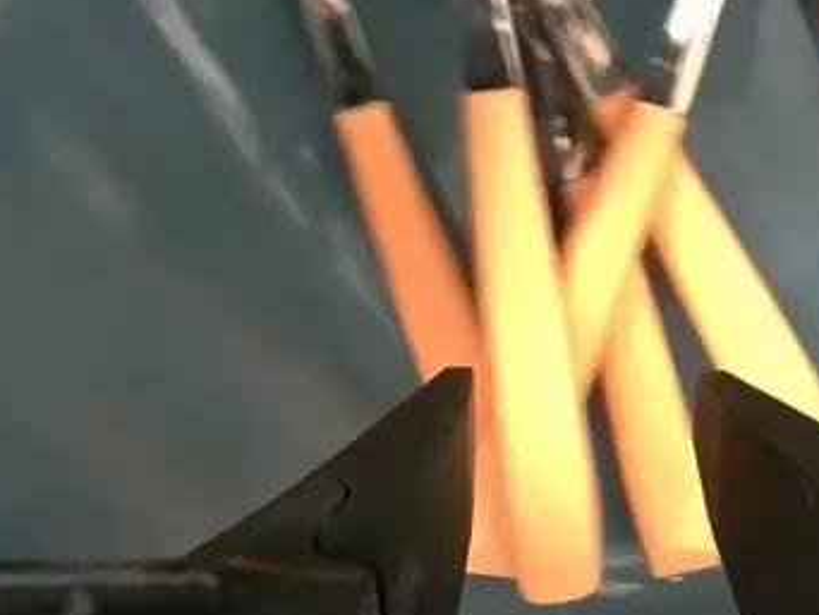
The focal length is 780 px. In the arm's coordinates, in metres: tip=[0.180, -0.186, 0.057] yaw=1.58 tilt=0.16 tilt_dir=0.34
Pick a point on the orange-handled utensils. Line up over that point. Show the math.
Orange-handled utensils: pixel (535, 307)
Going straight down, the gripper lands at: (563, 277)
Gap right in the image ≈ -0.005 m
Gap up in the image ≈ -0.004 m
Image right, in the arm's axes = (cos(yaw), sin(yaw)) = (cos(1.58), sin(1.58)) = (-0.009, 1.000)
Image up, in the arm's axes = (-sin(yaw), cos(yaw)) = (-1.000, -0.009)
Move = gap right × image right + gap up × image up = -0.005 × (-0.009, 1.000) + (-0.004) × (-1.000, -0.009) = (0.004, -0.005) m
Target = tip + move = (0.180, -0.186) + (0.004, -0.005) = (0.184, -0.191) m
Length of the move = √(0.004² + (-0.005)²) = 0.006 m
Lined up before the move (within 0.02 m)? 0.006 < 0.02, so yes
